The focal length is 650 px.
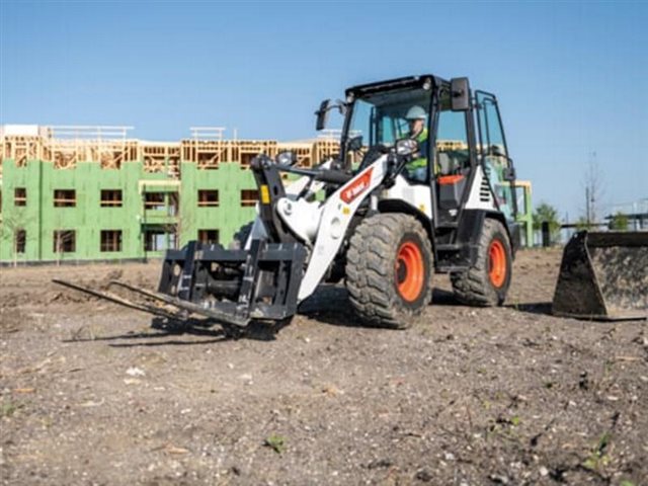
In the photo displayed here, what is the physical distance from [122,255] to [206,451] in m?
41.6

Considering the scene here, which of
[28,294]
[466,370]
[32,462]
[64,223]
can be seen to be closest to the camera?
[32,462]

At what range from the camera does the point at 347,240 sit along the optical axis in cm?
715

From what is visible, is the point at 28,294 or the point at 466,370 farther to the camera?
the point at 28,294

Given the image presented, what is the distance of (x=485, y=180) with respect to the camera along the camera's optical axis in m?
9.04

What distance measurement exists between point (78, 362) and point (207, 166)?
4111cm

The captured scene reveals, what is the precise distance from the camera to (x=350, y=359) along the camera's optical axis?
5.59 metres

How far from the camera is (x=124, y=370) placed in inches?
204

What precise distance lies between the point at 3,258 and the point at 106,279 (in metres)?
32.3

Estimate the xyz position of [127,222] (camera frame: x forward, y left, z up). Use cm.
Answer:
(4325, 1303, 137)

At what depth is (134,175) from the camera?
43.5 m

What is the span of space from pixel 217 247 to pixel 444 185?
325 cm

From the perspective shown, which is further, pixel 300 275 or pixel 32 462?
pixel 300 275

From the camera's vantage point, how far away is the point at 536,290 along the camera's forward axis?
1141cm

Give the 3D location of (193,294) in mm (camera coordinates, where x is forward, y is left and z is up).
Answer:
(6465, 1287, -506)

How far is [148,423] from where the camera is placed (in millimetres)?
3842

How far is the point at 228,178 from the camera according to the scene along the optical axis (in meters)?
44.5

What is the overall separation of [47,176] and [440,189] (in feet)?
129

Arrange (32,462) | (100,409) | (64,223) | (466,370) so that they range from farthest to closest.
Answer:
(64,223) > (466,370) > (100,409) > (32,462)

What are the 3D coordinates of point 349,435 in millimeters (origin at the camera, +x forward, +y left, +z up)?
(3621, -143, -1068)

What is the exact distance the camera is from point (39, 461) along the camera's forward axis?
10.6 feet

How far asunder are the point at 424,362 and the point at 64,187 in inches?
1628

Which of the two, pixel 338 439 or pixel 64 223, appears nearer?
pixel 338 439
